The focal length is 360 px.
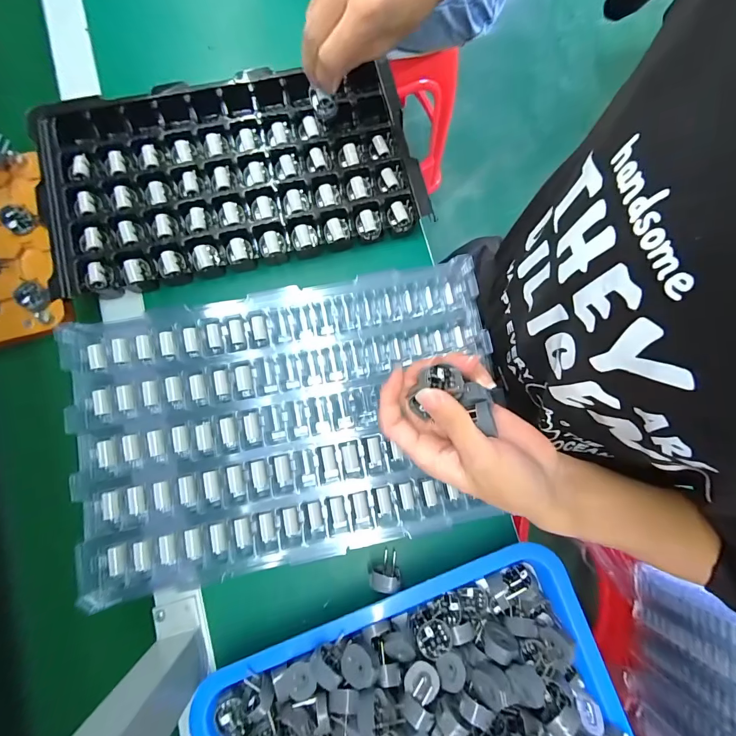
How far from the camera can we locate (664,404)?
0.185 metres

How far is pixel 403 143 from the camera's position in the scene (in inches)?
14.71

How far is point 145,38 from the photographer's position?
0.525 m

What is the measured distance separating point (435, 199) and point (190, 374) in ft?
3.675

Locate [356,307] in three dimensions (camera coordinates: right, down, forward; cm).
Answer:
(-1.1, -5.6, 33.8)

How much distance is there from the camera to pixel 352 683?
27.8 cm

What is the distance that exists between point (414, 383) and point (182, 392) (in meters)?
0.199

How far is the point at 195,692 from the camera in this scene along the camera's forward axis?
11.27 inches

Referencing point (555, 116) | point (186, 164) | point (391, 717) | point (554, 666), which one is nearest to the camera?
point (391, 717)

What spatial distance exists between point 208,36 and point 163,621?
29.87 inches

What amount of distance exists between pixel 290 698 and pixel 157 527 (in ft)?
0.562

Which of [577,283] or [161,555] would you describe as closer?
[577,283]

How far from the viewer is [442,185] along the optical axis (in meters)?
1.214

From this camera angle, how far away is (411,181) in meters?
0.357

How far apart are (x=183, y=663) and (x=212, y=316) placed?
28.3 cm

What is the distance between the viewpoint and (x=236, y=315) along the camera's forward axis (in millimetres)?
325

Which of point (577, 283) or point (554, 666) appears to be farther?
point (554, 666)

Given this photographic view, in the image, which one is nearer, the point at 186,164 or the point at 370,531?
the point at 370,531

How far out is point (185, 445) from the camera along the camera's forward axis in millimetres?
305

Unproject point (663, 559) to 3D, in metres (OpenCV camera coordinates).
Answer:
(0.229, 0.148, 0.281)

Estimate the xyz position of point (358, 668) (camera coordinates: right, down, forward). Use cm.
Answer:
(-0.8, 23.5, 28.3)

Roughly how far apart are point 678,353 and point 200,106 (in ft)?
1.521

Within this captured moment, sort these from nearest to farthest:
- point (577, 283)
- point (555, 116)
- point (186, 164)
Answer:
1. point (577, 283)
2. point (186, 164)
3. point (555, 116)
